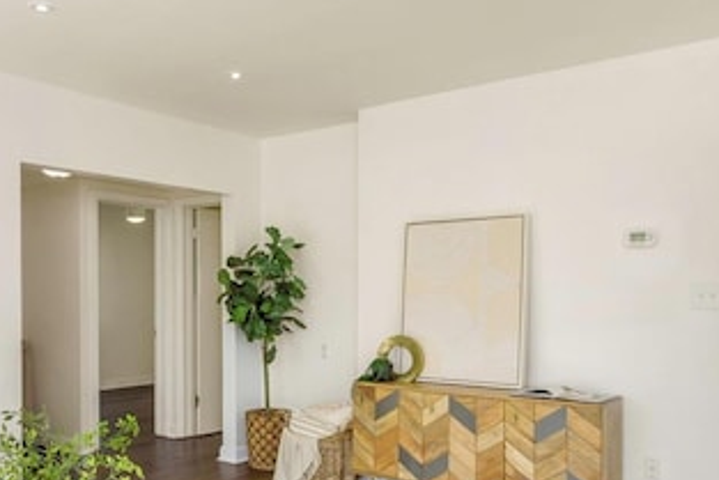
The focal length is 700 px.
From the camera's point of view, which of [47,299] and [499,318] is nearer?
[499,318]

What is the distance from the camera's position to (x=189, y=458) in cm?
566

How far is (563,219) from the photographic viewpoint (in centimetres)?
433

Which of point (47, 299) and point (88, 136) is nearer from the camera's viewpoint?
point (88, 136)

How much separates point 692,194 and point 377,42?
1846mm

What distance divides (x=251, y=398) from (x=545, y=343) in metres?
2.63

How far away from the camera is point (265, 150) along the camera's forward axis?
601 cm

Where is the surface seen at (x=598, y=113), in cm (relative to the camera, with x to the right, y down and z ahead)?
(134, -70, 427)

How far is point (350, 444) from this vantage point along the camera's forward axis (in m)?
4.78

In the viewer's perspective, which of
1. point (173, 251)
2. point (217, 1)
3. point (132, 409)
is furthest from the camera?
point (132, 409)

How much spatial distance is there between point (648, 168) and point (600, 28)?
33.2 inches

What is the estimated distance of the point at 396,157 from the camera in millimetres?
4966

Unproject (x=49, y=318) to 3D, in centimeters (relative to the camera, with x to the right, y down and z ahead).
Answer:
(-281, 71, 604)

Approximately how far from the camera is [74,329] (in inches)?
227

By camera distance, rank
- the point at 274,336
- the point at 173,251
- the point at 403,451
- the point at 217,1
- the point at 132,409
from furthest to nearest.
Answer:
the point at 132,409 > the point at 173,251 > the point at 274,336 > the point at 403,451 > the point at 217,1

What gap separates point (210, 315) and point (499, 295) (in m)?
3.23

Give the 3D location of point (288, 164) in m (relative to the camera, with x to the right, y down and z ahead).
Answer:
(-0.61, -0.61, 5.85)

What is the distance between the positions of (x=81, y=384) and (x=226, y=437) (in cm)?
133

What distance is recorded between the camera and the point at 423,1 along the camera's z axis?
3.31 metres

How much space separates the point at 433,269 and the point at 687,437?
1.73 m

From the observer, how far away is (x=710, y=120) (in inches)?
155

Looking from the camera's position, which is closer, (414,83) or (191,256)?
(414,83)

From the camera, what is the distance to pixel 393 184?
4954 mm
